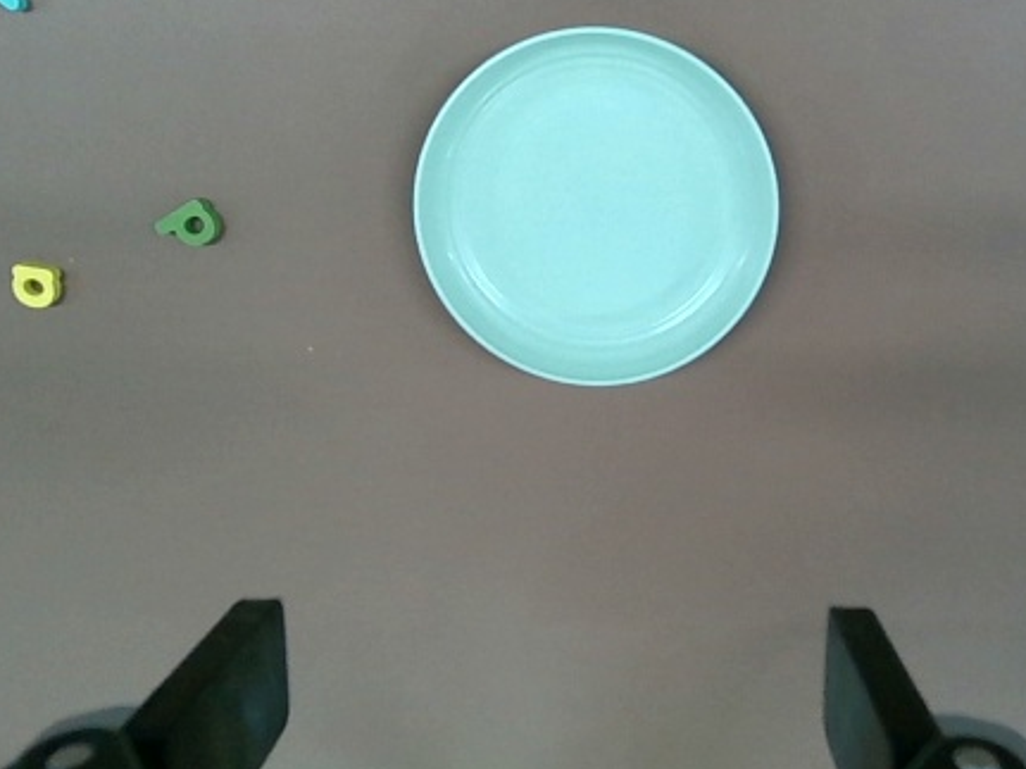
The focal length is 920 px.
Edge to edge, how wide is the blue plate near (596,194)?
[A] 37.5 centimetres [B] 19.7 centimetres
[B]
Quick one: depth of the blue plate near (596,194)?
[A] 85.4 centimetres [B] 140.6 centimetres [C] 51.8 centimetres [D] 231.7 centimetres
[C]
